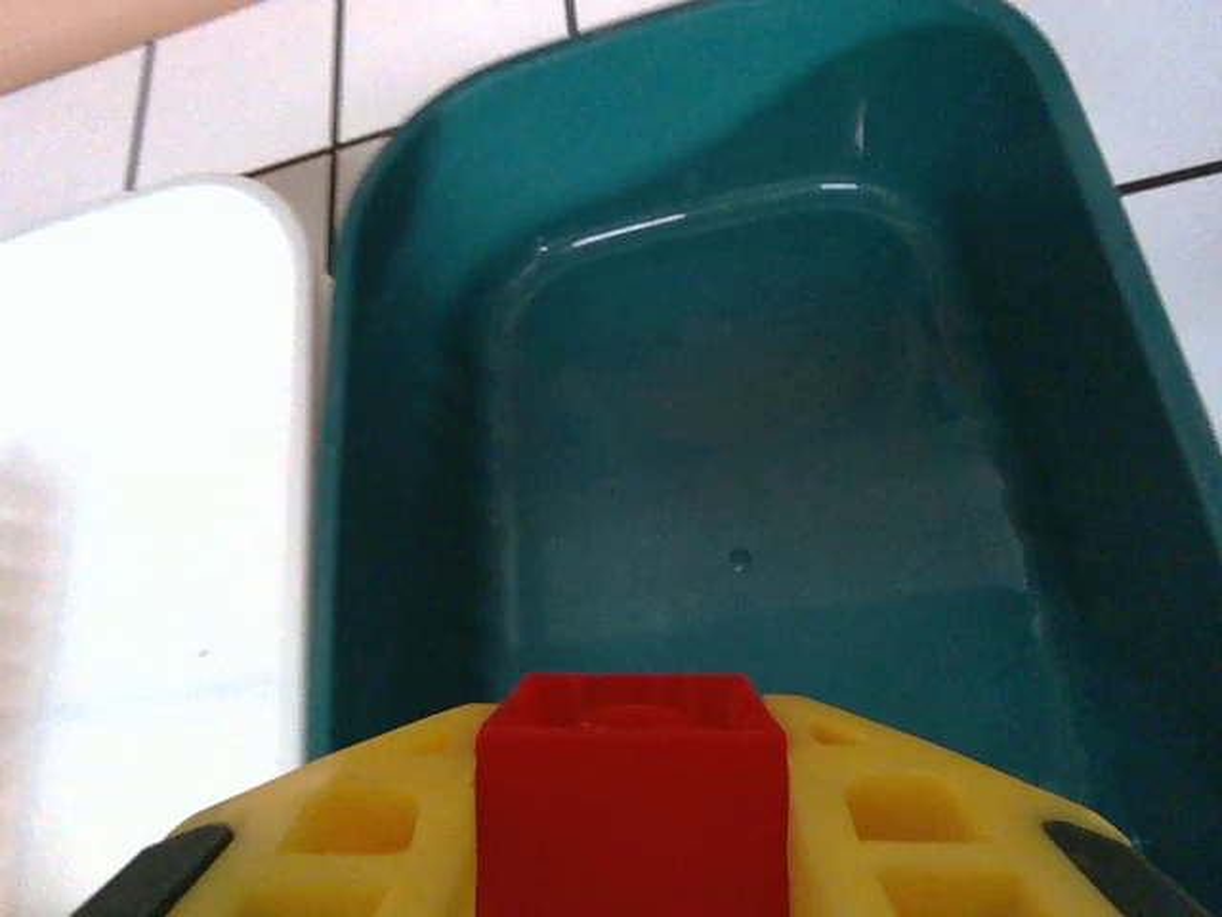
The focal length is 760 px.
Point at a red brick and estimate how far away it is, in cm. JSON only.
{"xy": [631, 784], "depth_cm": 6.3}
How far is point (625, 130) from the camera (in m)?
0.20
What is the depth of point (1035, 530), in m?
0.17
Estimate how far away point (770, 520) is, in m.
0.20
